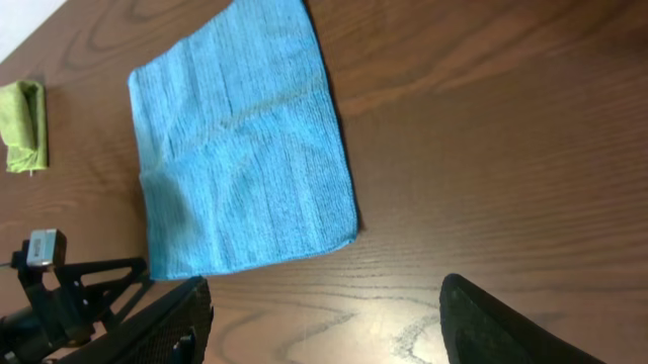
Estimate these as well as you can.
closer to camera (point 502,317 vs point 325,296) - point 502,317
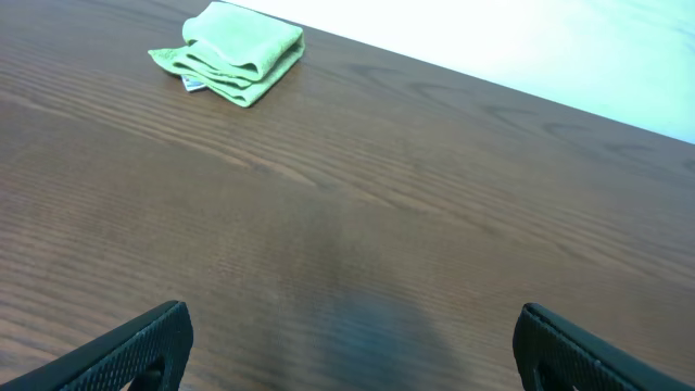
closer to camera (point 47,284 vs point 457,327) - point 47,284
